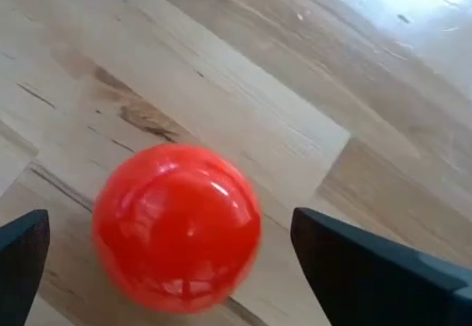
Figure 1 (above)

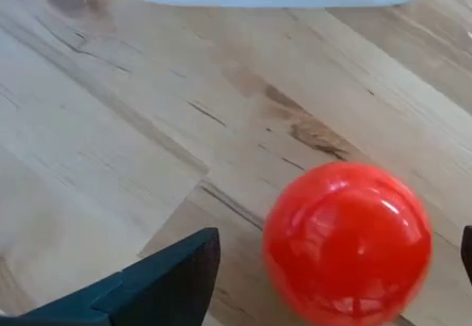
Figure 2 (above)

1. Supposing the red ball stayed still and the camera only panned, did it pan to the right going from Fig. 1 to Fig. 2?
no
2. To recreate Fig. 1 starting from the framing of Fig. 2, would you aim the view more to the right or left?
right
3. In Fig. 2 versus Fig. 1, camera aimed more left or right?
left
